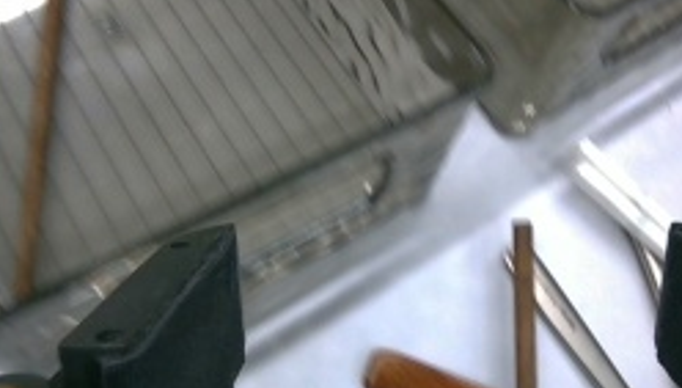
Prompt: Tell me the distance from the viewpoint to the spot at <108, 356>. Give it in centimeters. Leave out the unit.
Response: 7

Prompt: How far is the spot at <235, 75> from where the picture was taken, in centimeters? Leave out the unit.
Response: 25

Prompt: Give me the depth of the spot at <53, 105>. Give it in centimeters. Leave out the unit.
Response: 24

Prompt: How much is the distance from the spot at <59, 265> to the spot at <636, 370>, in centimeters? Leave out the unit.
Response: 21

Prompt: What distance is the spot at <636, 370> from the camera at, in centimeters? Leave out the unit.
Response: 21

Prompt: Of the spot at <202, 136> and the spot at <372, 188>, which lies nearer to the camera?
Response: spot at <372, 188>

